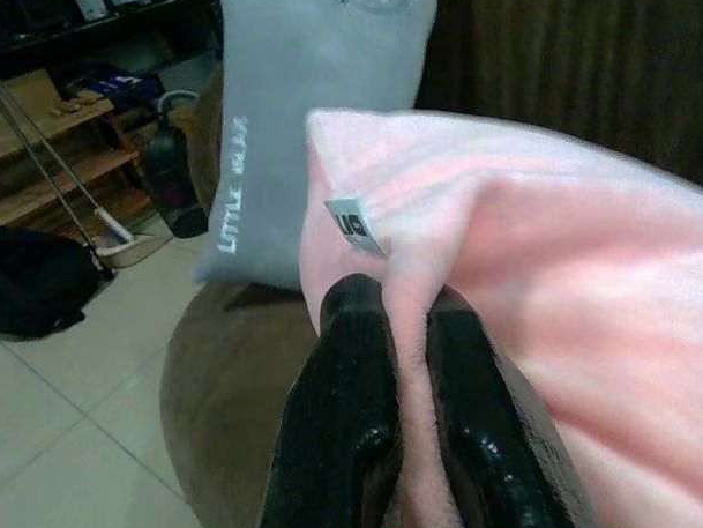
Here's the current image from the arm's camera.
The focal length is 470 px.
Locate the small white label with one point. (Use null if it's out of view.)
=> x=354, y=225
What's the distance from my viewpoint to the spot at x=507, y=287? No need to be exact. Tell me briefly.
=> That's 11 centimetres.
